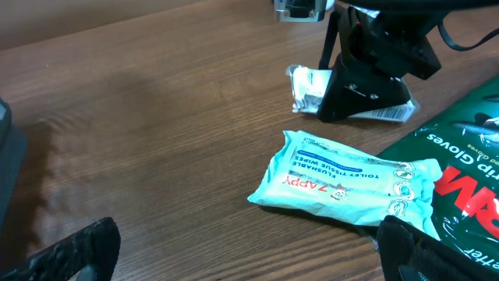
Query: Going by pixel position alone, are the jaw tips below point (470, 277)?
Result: No
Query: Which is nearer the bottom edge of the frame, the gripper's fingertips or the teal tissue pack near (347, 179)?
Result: The gripper's fingertips
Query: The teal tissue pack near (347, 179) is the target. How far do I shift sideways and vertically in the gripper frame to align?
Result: Right 70 millimetres / down 32 millimetres
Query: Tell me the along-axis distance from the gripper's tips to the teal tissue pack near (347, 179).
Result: 79 millimetres
